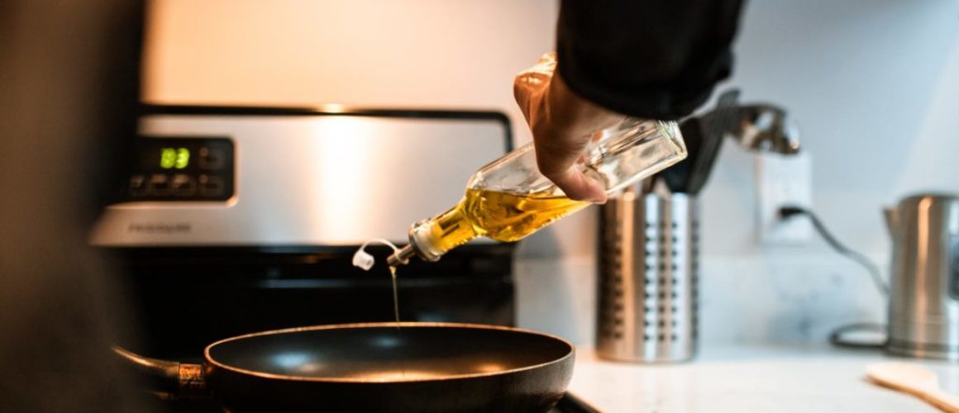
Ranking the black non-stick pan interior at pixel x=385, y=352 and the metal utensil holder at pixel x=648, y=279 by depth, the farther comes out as the metal utensil holder.
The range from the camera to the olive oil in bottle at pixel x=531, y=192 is 102.8 centimetres.
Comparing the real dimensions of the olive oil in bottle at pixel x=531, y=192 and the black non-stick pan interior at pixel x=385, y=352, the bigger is the black non-stick pan interior.
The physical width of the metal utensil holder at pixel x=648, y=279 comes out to 9.8 centimetres.
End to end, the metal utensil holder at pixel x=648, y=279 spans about 17.3 centimetres.
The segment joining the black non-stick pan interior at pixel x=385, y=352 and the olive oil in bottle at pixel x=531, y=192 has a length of 18.8 centimetres.
